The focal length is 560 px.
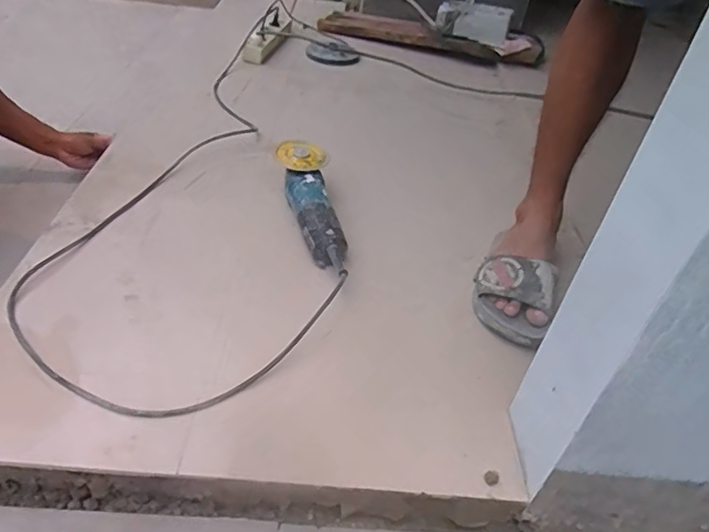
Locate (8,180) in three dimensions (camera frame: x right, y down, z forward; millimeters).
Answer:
(-703, -173, 1137)

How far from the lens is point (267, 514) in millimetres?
657

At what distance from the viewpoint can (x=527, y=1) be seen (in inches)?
69.36

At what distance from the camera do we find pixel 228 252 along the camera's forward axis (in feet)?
2.965

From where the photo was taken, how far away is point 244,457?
0.605 metres

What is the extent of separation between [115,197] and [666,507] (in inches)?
34.59

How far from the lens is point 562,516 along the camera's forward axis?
618mm

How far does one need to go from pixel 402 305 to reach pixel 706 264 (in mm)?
497

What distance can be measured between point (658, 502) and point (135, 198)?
33.65 inches

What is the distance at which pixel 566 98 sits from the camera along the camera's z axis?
78.5cm

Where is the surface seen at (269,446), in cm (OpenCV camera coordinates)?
(-9.4, 20.0, 62.0)

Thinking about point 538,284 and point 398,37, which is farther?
point 398,37

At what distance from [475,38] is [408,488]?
139.1cm

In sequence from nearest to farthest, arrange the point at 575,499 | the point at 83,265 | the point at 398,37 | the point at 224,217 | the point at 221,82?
1. the point at 575,499
2. the point at 83,265
3. the point at 224,217
4. the point at 221,82
5. the point at 398,37

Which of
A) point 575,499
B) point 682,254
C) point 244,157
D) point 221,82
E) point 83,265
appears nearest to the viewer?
point 682,254

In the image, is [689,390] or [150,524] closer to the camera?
[689,390]

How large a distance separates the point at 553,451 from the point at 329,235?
1.437 ft

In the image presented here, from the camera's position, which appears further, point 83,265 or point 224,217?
point 224,217

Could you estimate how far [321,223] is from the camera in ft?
2.799

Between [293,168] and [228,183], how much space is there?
151 millimetres

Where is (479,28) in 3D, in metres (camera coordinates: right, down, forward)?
(0.361, -0.686, 1.614)

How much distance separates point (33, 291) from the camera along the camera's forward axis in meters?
0.747

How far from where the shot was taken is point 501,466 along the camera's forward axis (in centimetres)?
63.1
